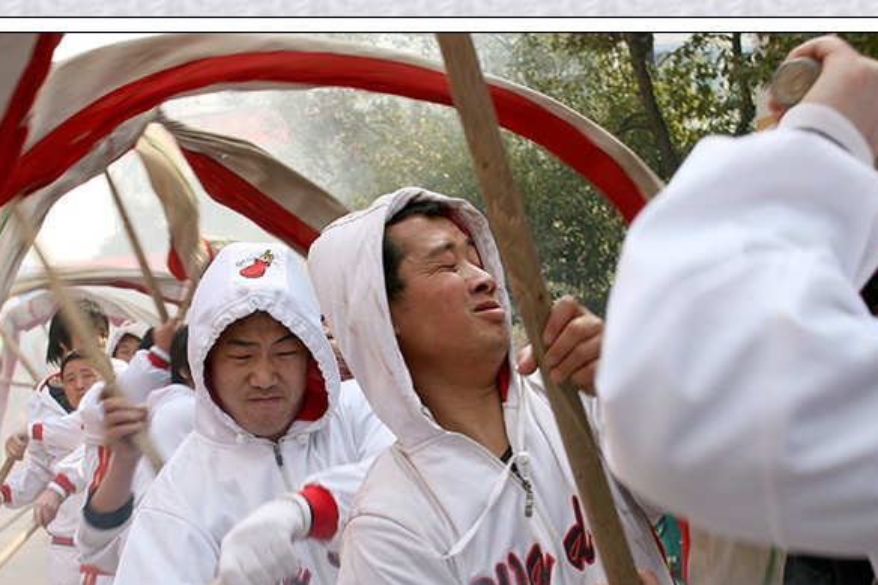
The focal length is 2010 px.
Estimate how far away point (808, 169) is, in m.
1.70
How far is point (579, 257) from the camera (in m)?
3.85
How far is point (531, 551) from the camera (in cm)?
249.6
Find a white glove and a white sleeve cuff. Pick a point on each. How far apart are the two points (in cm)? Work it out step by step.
White glove: at (265, 545), depth ≈ 302.5 cm
White sleeve cuff: at (829, 128), depth ≈ 176.8 cm
Offset across the image ≈ 72.9 cm
Depth offset = 302.5 − 176.8 = 125.7 cm
Straight-line distance = √(offset across the image² + depth offset²) = √(72.9² + 125.7²) = 145.3 cm
